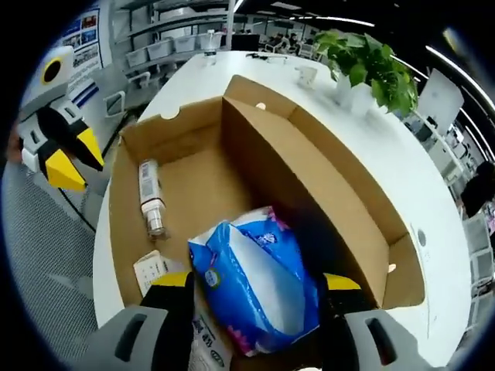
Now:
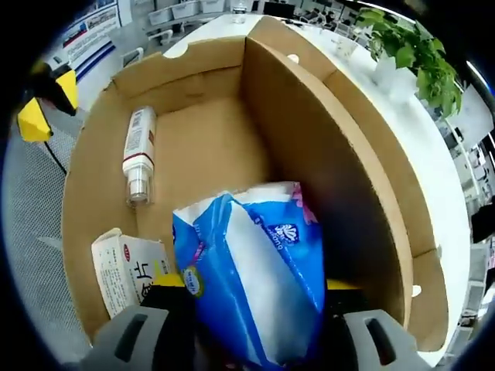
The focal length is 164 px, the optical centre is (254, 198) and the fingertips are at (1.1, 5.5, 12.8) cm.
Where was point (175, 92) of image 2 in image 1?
[171, 145]
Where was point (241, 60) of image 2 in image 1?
[220, 117]
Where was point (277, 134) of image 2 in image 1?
[254, 173]
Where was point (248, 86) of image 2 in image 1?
[227, 135]
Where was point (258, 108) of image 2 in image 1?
[238, 154]
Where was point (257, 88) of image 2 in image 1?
[235, 139]
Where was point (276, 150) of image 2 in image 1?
[255, 184]
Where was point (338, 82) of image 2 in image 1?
[300, 116]
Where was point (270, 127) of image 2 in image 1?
[248, 168]
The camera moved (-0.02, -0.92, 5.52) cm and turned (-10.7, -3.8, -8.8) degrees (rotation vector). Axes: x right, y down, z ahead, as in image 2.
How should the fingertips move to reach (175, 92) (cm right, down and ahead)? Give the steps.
Match in image 1: (171, 145)
Lens distortion: too large to triangulate
Depth ≈ 14.6 cm
Right of the camera ≈ -9.4 cm
Down from the camera ≈ -12.5 cm
From the fingertips = (right, down, depth) - fingertips = (-9.4, -12.5, 14.6) - (1.1, 5.5, 12.8) = (-10.5, -18.0, 1.8) cm
Between the fingers? no
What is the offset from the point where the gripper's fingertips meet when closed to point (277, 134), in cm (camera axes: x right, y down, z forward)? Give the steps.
Match in image 1: (254, 173)
Lens distortion: small
With the camera's turn undone = (254, 173) rotated by (10.7, 3.8, 8.8) degrees = (272, 142)
Shift in y = 142 - 134 = 8 px, too small to triangulate
Depth ≈ 13.3 cm
Right of the camera ≈ 1.9 cm
Down from the camera ≈ -5.5 cm
From the fingertips = (right, down, depth) - fingertips = (1.9, -5.5, 13.3) - (1.1, 5.5, 12.8) = (0.8, -11.0, 0.5) cm
Between the fingers? no
